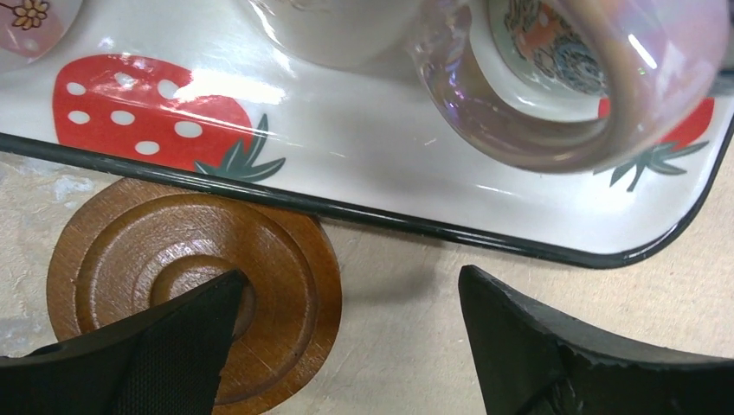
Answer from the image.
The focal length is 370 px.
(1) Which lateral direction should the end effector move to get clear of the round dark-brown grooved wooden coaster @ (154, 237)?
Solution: right
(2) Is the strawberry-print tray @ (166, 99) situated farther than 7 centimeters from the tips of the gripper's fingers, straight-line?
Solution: Yes
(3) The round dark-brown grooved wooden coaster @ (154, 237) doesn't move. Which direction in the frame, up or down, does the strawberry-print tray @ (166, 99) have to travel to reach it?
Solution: down
